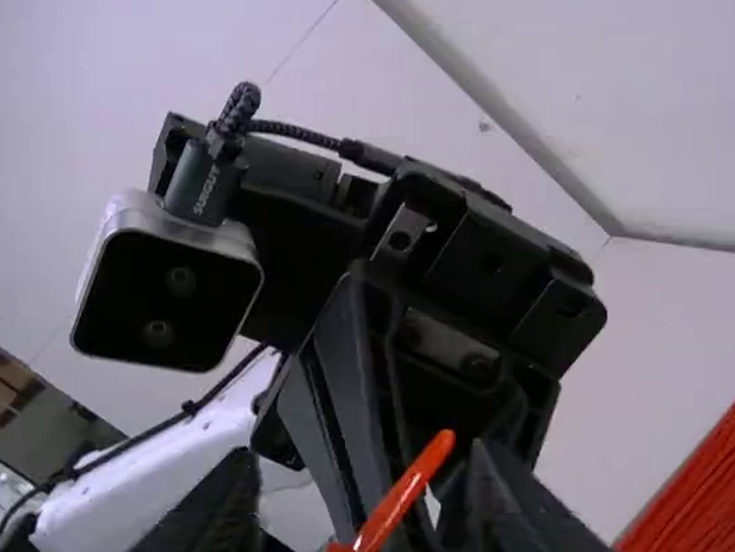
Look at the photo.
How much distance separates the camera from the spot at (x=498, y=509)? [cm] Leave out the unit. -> 7.6
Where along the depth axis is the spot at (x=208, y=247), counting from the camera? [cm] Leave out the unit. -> 14.0
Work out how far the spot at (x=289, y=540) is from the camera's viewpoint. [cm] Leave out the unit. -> 94.1
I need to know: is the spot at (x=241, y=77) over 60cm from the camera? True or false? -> True.
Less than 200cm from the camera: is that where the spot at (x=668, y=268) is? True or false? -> True.
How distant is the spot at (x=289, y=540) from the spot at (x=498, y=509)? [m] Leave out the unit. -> 0.974
